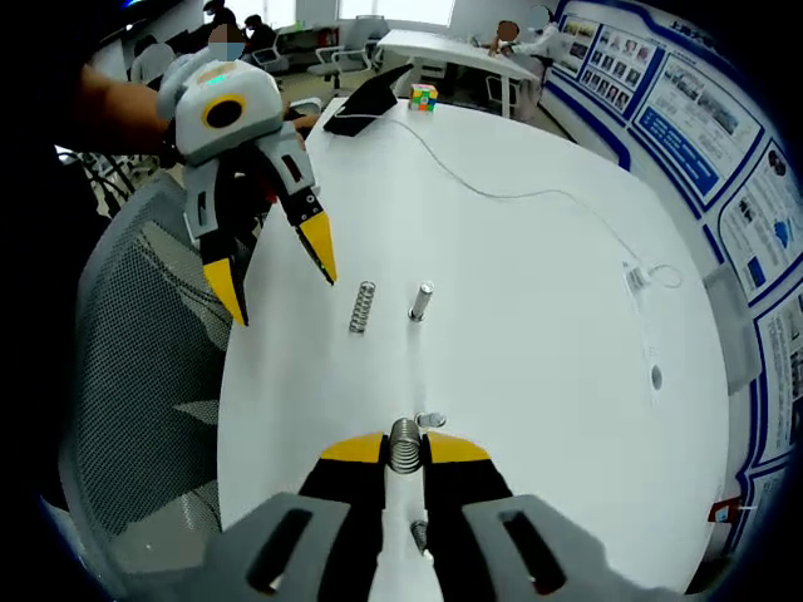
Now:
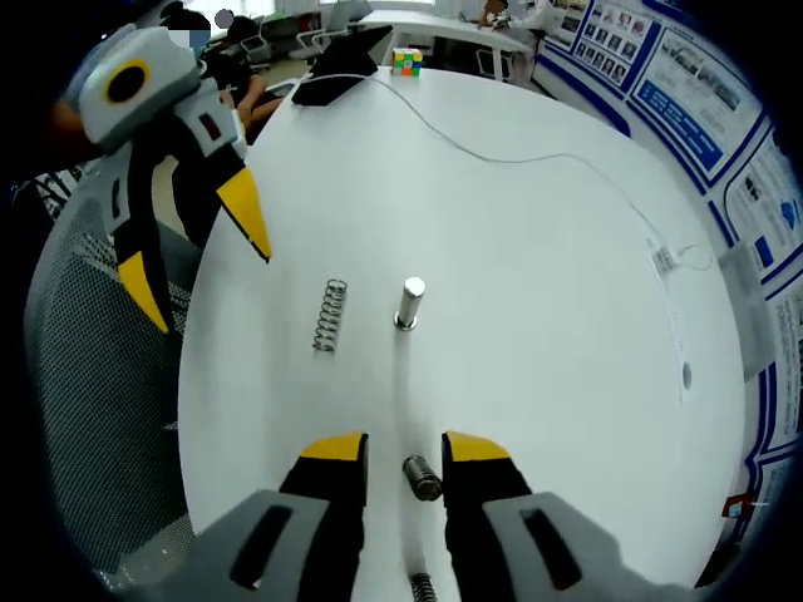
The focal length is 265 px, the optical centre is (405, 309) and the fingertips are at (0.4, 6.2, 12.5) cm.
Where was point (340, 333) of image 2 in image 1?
[368, 321]
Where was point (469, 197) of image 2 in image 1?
[470, 226]
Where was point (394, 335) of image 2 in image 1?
[409, 325]
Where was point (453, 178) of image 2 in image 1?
[458, 210]
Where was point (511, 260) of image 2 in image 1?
[499, 276]
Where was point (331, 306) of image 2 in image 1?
[363, 301]
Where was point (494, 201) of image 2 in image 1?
[490, 229]
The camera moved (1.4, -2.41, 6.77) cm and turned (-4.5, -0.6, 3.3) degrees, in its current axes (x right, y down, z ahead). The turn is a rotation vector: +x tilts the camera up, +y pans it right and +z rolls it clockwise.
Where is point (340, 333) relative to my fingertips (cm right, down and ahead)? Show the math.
Same point in image 1: (368, 321)
Lens distortion: small
Without the rotation = (368, 321) rotated by (4.5, 0.6, -3.3) degrees = (371, 302)
Parallax in x = 371 − 340 = 31 px
Pixels from centre = 371 − 405 = -34 px
Depth = (focal length × move right − pixels from centre × move ahead) / parallax = (265 × 1.4 − (-34) × 6.77) / 31 = (371 − (-230.18)) / 31 = 601.18 / 31 = 19.4 cm
Right of the camera = (x − centre x) × depth / focal length = (340 − 405) × 19.4 / 265 = -4.8 cm
Down from the camera = (y − centre y) × depth / focal length = (333 − 309) × 19.4 / 265 = 1.8 cm
Offset = (right, down, depth) − fingertips = (-4.8, 1.8, 19.4) − (0.4, 6.2, 12.5) = (-5.2, -4.4, 6.9) cm
Between the fingers? no
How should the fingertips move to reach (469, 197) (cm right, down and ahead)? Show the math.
Same point in image 1: (470, 226)
Lens distortion: small
Without the rotation = (470, 226) rotated by (4.5, 0.6, -3.3) degrees = (469, 198)
Parallax in y = 198 − 197 = 1 px, too small to triangulate
Depth ≈ 24.8 cm
Right of the camera ≈ 6.5 cm
Down from the camera ≈ -11.5 cm
Offset = (right, down, depth) − fingertips = (6.5, -11.5, 24.8) − (0.4, 6.2, 12.5) = (6.1, -17.7, 12.3) cm
Between the fingers? no
